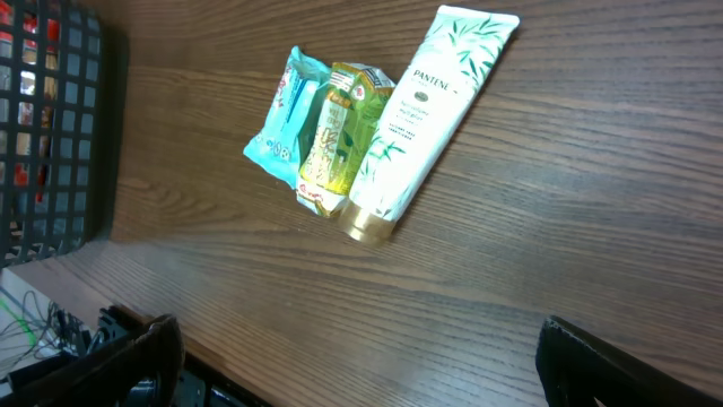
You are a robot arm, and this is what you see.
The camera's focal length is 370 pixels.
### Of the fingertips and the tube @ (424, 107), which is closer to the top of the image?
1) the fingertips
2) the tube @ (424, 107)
2) the tube @ (424, 107)

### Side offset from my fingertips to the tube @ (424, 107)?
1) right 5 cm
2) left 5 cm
1) right 5 cm

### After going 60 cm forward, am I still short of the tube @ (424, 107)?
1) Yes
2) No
2) No

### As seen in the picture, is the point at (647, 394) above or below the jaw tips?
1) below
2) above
1) below

